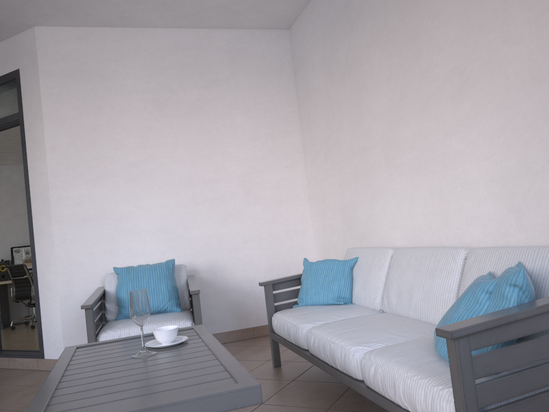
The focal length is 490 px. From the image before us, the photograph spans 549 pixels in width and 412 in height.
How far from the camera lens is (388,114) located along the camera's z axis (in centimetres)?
319

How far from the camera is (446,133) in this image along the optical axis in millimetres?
2651

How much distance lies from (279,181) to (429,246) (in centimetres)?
220

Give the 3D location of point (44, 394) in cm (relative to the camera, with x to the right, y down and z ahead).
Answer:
(-80, 65, 168)

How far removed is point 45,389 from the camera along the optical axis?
5.69 ft

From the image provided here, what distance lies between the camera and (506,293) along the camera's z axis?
1601mm

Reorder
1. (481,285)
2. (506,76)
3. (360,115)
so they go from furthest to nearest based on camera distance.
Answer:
(360,115) > (506,76) > (481,285)

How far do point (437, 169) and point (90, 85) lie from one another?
3.02m

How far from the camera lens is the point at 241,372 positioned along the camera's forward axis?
1673mm

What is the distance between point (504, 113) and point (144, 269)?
2770 mm

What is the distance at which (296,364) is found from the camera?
3406mm

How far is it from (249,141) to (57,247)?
192 cm

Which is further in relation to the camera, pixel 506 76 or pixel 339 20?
pixel 339 20

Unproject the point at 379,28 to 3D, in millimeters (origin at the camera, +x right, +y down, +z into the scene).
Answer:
(690, -1169, 3206)

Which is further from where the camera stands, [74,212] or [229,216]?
[229,216]

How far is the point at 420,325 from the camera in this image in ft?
7.75

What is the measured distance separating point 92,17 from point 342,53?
213 centimetres

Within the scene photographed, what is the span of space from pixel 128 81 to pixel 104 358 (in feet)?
9.29

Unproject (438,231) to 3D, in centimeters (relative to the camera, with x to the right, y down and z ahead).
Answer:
(94, 15, 280)

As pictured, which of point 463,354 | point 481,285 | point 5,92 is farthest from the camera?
point 5,92

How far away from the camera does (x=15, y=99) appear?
14.1 ft

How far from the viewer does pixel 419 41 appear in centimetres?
281
